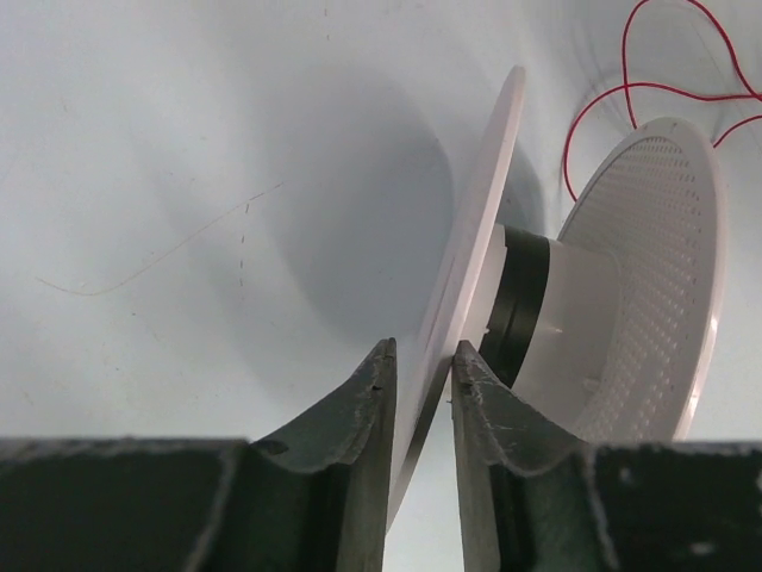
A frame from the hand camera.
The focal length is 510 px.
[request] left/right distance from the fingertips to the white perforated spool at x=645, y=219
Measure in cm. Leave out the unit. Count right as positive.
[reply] 7.8
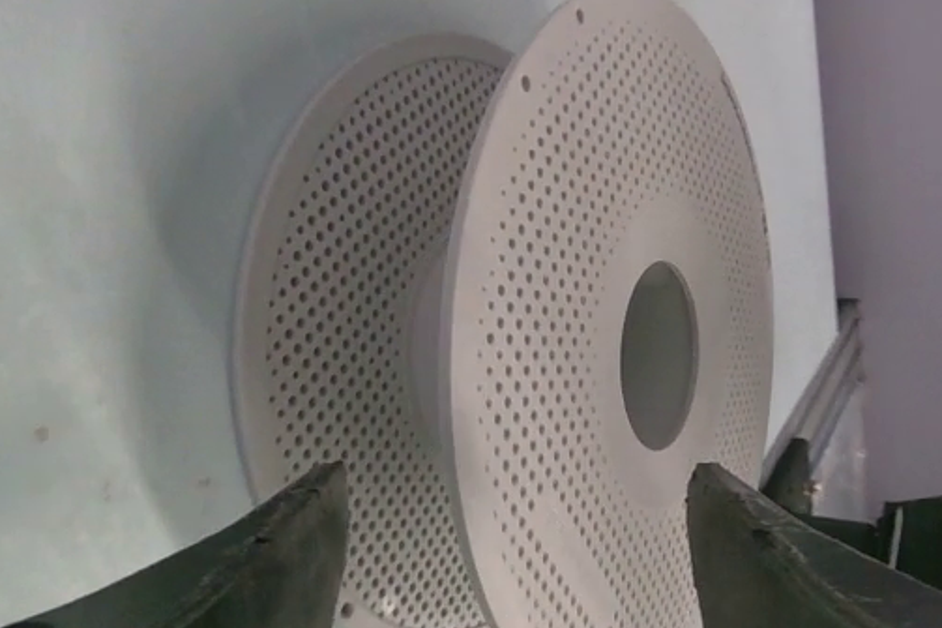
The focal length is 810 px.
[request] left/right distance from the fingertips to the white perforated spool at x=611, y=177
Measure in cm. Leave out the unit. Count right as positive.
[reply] 2.3
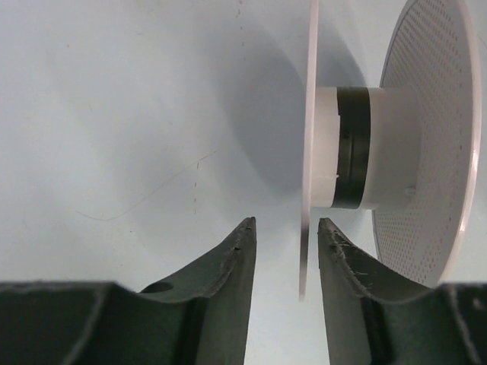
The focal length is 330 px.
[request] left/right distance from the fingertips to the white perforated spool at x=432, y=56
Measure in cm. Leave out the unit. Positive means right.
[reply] 7.2
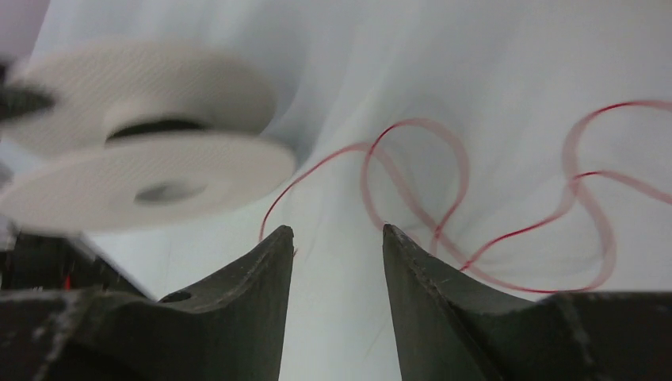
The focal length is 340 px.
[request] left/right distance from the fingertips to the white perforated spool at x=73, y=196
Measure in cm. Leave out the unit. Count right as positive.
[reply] -16.4
